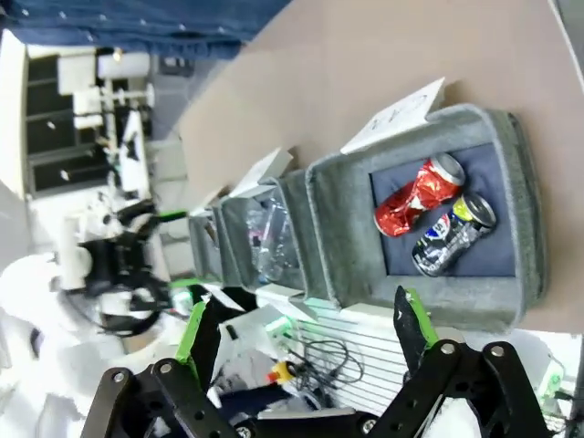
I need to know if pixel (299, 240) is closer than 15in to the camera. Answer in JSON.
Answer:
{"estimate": false}
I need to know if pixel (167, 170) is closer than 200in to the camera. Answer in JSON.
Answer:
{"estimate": true}
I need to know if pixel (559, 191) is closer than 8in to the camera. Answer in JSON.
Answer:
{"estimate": false}
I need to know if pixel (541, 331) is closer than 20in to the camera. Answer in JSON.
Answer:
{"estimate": true}
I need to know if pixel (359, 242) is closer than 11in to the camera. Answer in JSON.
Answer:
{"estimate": false}
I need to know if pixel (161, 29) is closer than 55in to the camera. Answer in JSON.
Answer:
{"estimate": true}
